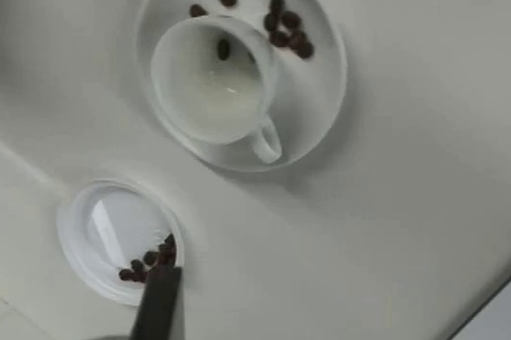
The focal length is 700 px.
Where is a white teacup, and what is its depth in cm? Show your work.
Position in the image: (215, 93)
Opposite edges: (215, 15), (216, 144)
Apparent span = sqrt((216 - 215)**2 + (144 - 15)**2) = 129 px
Real span ~ 7.2 cm
Depth = focal length * real span / apparent span = 700 * 7.2 / 129 = 39.1 cm
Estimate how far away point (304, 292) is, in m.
0.447
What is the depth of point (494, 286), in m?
0.395
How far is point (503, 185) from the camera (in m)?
0.369
